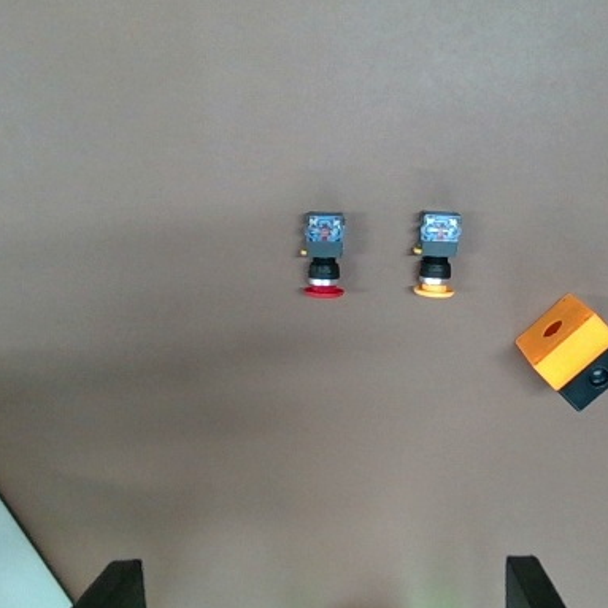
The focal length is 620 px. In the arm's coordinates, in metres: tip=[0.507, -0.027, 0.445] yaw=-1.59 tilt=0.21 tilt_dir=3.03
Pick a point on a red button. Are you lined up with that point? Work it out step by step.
Red button: pixel (321, 256)
Where the gripper would land: (357, 258)
Gap right in the picture ~ -0.032 m
Gap up in the picture ~ 0.006 m
Picture right, in the arm's axes = (cos(yaw), sin(yaw)) = (cos(-1.59), sin(-1.59)) = (-0.019, -1.000)
Picture up, in the arm's axes = (-sin(yaw), cos(yaw)) = (1.000, -0.019)
Move = gap right * picture right + gap up * picture up = -0.032 * (-0.019, -1.000) + 0.006 * (1.000, -0.019) = (0.007, 0.032) m
Target = tip + move = (0.507, -0.027) + (0.007, 0.032) = (0.514, 0.005) m
Length of the move = sqrt(0.007**2 + 0.032**2) = 0.033 m
Lined up (within 0.02 m)? 0.033 >= 0.02, so no
